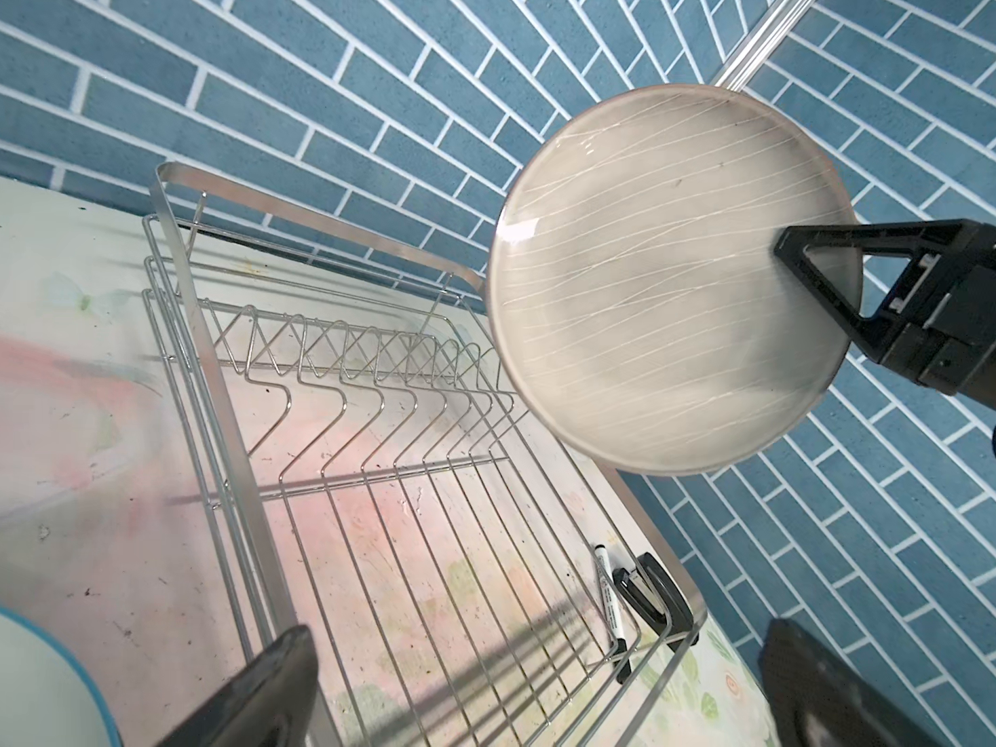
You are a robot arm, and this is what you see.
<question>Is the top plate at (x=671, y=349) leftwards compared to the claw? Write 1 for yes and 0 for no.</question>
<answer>0</answer>
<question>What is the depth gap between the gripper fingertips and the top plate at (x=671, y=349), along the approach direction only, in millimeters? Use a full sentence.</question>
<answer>Only counting the approach direction, the top plate at (x=671, y=349) is forward of the fingertip plane by 172 mm.</answer>
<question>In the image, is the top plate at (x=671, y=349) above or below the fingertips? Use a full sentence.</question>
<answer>In the image, the top plate at (x=671, y=349) is above the fingertips.</answer>
